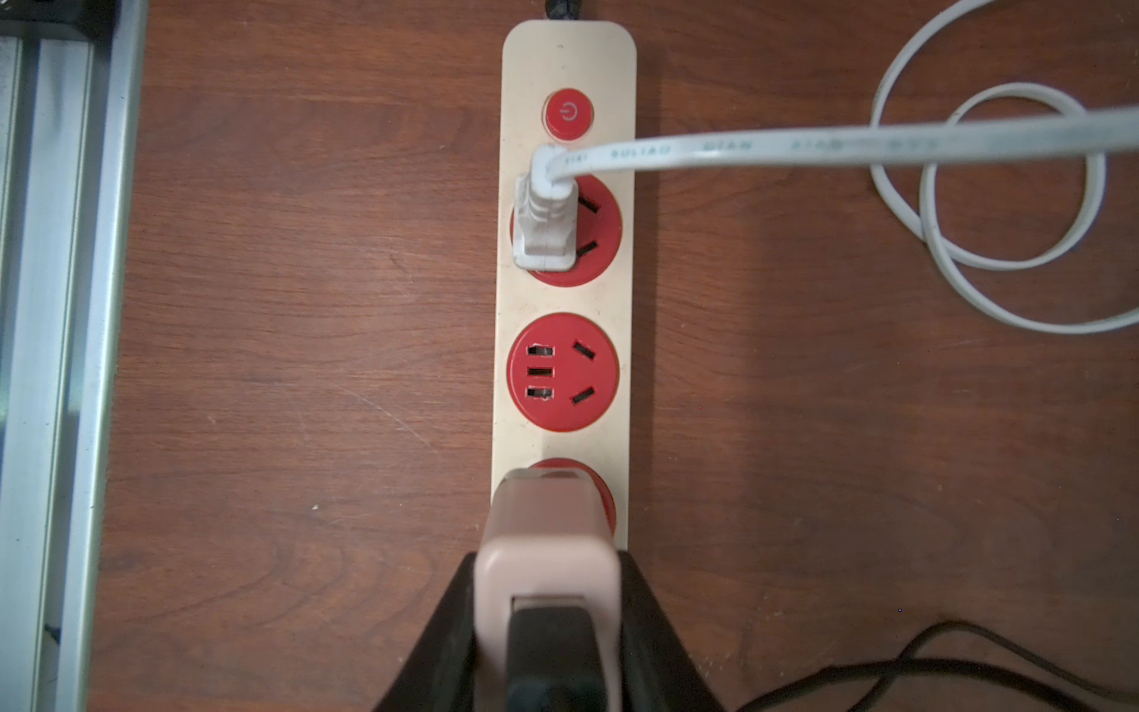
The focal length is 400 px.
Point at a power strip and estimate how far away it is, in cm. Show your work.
Pixel: (567, 63)
Edges: (496, 282), (631, 285)
Apparent size = √((631 − 496)² + (285 − 282)²) = 135 px
True size ≈ 4.5 cm
Distance = focal length × true size ÷ apparent size = 400 × 4.5 ÷ 135 = 13.3 cm
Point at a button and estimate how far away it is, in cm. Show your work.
Pixel: (567, 107)
Edges: (545, 114), (592, 114)
Apparent size = 592 − 545 = 47 px
True size ≈ 1.7 cm
Distance = focal length × true size ÷ apparent size = 400 × 1.7 ÷ 47 = 14.5 cm
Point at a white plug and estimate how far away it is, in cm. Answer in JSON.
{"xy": [543, 199], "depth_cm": 9.5}
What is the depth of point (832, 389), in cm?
16.0
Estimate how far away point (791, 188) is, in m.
0.16
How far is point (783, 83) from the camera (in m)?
0.16
